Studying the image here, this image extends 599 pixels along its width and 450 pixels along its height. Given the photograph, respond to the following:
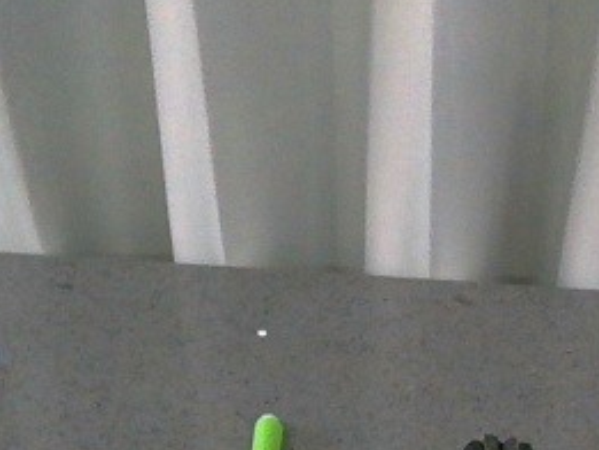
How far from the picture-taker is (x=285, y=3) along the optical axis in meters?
0.619

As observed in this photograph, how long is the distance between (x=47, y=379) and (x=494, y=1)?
1.186ft

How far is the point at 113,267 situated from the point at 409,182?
23.1cm

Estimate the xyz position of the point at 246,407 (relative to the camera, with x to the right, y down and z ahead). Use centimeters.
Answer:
(-3.0, 10.8, 54.3)

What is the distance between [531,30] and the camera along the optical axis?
0.595 metres

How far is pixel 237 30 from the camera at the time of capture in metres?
0.608

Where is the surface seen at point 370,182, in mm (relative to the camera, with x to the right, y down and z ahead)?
(52, -30, 657)

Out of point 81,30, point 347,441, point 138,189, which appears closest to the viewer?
point 347,441

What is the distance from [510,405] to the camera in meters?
0.538

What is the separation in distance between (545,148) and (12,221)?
393 mm

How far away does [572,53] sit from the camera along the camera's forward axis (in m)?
0.606

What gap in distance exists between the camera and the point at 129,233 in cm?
74.2

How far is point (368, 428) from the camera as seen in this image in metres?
0.523

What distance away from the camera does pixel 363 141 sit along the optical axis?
65.4cm

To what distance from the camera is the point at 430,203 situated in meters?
0.628

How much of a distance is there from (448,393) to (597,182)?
0.625ft

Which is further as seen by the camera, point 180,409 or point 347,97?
point 347,97

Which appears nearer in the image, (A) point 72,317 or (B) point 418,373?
(B) point 418,373

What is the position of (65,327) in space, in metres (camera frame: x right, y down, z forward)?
(-0.154, 0.069, 0.625)

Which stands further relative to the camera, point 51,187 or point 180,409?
point 51,187

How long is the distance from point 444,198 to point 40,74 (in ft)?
0.955

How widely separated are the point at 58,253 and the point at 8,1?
0.193 meters

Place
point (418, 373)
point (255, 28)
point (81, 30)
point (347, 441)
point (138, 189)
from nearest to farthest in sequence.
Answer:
point (347, 441)
point (418, 373)
point (255, 28)
point (81, 30)
point (138, 189)
